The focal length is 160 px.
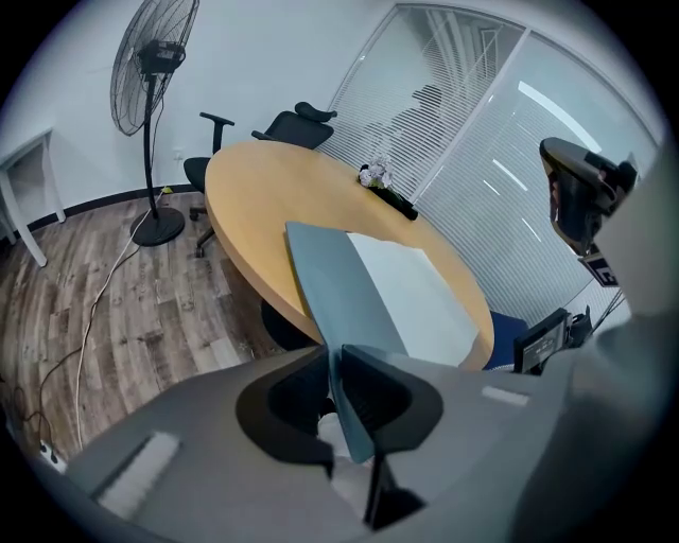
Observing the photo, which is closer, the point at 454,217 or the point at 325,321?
the point at 325,321

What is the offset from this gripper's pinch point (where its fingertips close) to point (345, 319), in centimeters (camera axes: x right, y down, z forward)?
(0.1, -1.0, 1.9)

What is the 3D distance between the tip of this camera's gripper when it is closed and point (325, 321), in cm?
2.2

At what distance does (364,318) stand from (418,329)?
71 mm

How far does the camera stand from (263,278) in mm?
119

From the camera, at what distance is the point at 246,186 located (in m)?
0.195

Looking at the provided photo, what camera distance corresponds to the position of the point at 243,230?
141mm

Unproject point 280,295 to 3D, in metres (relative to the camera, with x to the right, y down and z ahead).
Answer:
(-0.041, 0.021, 0.117)

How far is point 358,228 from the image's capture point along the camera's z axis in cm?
27.0

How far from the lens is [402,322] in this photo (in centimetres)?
15.1

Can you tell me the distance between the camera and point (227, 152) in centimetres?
24.9

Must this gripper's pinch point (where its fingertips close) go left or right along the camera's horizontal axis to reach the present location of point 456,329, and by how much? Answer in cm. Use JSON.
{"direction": "right", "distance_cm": 17.2}

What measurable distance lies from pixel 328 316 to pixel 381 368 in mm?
64

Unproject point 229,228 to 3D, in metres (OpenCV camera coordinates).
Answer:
(-0.099, -0.037, 0.133)

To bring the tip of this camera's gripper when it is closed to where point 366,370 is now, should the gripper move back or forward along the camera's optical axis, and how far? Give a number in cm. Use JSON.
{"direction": "back", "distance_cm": 3.5}

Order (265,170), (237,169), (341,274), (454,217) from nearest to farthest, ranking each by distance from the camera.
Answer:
(341,274)
(237,169)
(265,170)
(454,217)

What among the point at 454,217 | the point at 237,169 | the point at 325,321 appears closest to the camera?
the point at 325,321

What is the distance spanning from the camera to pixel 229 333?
666 millimetres

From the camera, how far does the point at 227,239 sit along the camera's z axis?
126 millimetres

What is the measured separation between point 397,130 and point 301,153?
0.782 m

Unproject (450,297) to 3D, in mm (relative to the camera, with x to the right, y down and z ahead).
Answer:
(212, 56, 252)

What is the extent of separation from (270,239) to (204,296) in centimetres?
86.8

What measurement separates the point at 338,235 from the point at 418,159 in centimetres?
101.1

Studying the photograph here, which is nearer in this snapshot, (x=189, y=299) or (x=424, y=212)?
(x=189, y=299)

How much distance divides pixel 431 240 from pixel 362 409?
23.98 inches

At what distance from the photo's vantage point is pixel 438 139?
685 millimetres

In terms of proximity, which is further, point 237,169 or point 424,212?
point 424,212
